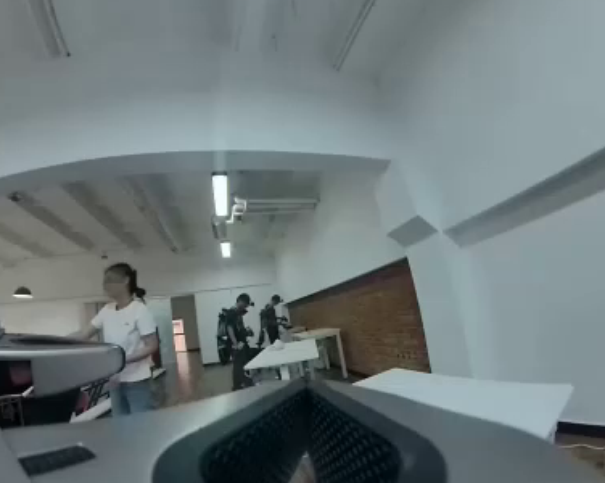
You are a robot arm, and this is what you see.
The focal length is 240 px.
Do you think pixel x=465, y=255 or pixel x=279, y=322 is closer to the camera? Pixel x=465, y=255.
Which is more close to camera, pixel x=335, y=366 or pixel x=514, y=82? Pixel x=514, y=82.
Find the depth of pixel x=97, y=176. Measure in meters. 1.28 m.
What depth does the camera see pixel x=493, y=58 at? Measure in meters. 1.00 m.
Compute the depth of pixel x=380, y=73 in camera coordinates. Measure in meters. 1.93 m.
What is the direct line distance between pixel x=97, y=176 and pixel x=514, y=82? Measure in meters. 2.51 m.
How distant is pixel x=493, y=58 from pixel x=465, y=255? Measure in meters. 1.29 m.
